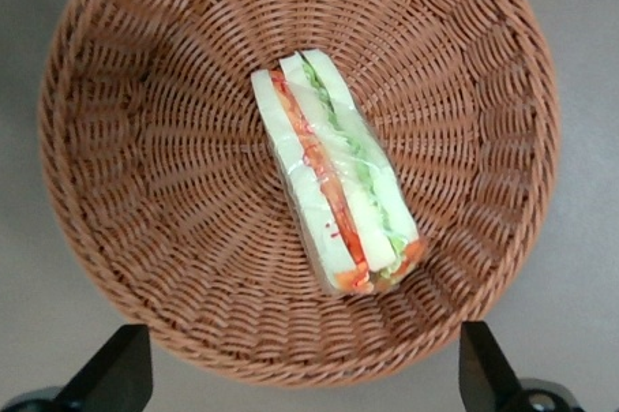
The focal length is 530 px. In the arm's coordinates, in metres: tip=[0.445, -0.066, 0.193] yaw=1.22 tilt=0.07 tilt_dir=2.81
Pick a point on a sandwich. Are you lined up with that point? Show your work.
Sandwich: at (361, 242)
Spot straight below the gripper: (343, 265)
Offset right in the picture ≈ 0.008 m
Offset up in the picture ≈ 0.008 m
Picture right, in the arm's axes = (cos(yaw), sin(yaw)) = (cos(1.22), sin(1.22)) = (0.344, 0.939)
Picture up, in the arm's axes = (-sin(yaw), cos(yaw)) = (-0.939, 0.344)
Move = offset right * picture right + offset up * picture up = 0.008 * (0.344, 0.939) + 0.008 * (-0.939, 0.344) = (-0.005, 0.010) m
Goal = tip + move = (0.445, -0.066) + (-0.005, 0.010) = (0.440, -0.056) m
Length of the move = sqrt((-0.005)^2 + 0.010^2) = 0.011 m
Lined up (within 0.02 m)? 0.011 < 0.02, so yes
